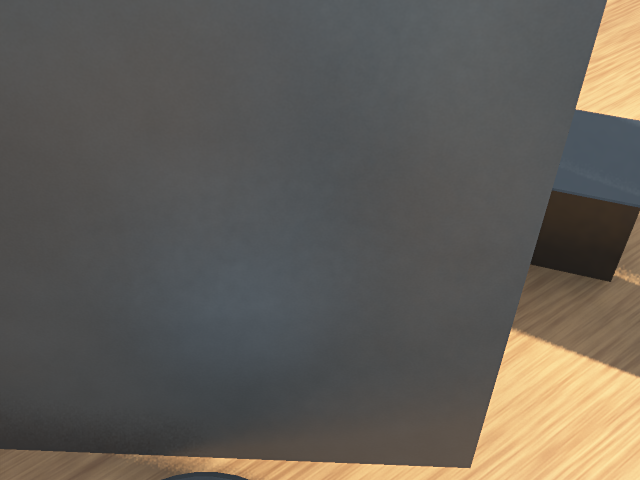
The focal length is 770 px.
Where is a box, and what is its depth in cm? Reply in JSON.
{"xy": [592, 197], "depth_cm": 35.5}
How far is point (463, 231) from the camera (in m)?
0.22
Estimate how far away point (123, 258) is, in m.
0.23
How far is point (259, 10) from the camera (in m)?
0.17
